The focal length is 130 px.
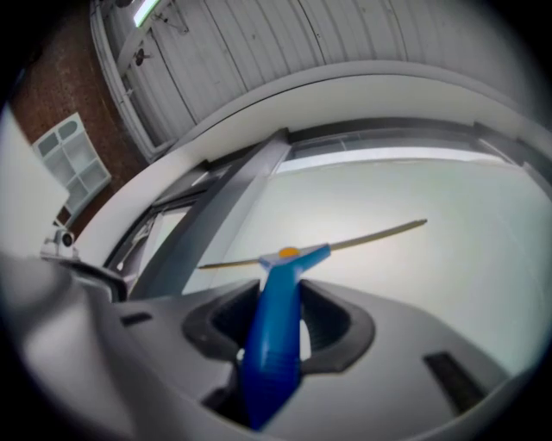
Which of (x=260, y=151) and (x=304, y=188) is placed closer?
(x=304, y=188)

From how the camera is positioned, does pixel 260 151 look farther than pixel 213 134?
No

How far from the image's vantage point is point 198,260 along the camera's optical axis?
0.245 meters

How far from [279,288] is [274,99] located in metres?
1.096

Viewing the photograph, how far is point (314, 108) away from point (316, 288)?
104.8cm

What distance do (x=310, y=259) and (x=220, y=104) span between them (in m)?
1.658

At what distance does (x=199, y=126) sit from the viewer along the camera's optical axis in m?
1.086

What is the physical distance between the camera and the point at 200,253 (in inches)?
9.87

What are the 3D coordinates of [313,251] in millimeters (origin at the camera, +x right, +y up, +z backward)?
(37, -37, -133)

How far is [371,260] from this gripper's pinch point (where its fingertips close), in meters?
0.183

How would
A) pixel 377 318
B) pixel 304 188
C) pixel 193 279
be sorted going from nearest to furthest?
pixel 377 318, pixel 193 279, pixel 304 188

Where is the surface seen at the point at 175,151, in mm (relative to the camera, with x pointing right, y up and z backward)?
(-980, 626, -966)

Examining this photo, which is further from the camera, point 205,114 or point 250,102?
point 205,114

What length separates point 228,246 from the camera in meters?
0.325

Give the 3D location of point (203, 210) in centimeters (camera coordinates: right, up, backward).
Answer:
(-16.8, 1.4, -26.9)

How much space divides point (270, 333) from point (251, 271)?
19.6 cm

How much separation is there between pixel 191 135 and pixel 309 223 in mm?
1678

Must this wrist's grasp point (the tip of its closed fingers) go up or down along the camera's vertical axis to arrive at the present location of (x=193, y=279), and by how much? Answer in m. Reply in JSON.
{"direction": "down", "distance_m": 0.078}

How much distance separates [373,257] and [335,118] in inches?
37.83

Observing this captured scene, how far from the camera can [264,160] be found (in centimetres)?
53.1

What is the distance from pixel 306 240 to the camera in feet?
0.868

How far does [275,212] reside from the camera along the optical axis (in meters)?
0.371

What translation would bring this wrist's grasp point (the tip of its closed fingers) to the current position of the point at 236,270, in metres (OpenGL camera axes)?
(-0.086, -0.067, -0.162)

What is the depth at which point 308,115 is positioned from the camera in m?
0.771

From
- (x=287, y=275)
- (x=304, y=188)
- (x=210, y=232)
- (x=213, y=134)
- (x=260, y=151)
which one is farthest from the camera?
(x=213, y=134)

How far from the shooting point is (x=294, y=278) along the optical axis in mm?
102

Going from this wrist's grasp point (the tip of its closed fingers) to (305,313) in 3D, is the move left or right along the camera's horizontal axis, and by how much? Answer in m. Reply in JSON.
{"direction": "right", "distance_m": 0.030}
